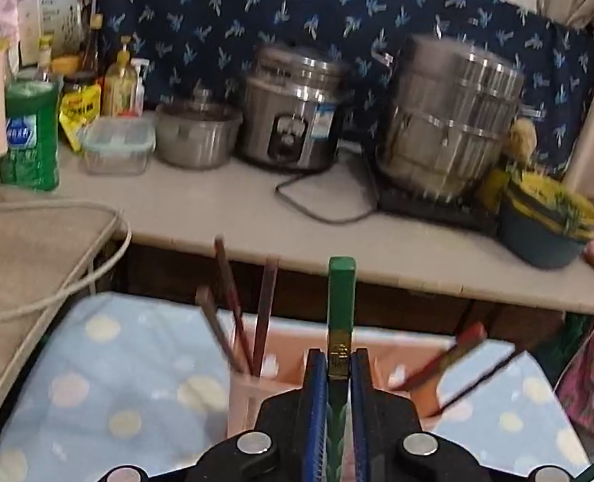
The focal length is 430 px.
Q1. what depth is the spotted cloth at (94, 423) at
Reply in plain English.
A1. I'd say 36.9 centimetres.

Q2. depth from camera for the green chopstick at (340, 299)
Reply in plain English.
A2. The depth is 11.5 centimetres.

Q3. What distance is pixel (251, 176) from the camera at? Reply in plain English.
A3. About 88.7 centimetres from the camera.

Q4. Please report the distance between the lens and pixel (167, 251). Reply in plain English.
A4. Estimated at 75.2 centimetres.

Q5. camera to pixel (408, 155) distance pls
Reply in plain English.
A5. I'd estimate 82.1 centimetres.

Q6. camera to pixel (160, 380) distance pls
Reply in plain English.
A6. Close to 44.1 centimetres.

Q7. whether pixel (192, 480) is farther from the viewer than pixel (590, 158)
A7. no

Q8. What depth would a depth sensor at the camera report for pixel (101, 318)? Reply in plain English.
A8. I'd estimate 50.3 centimetres.

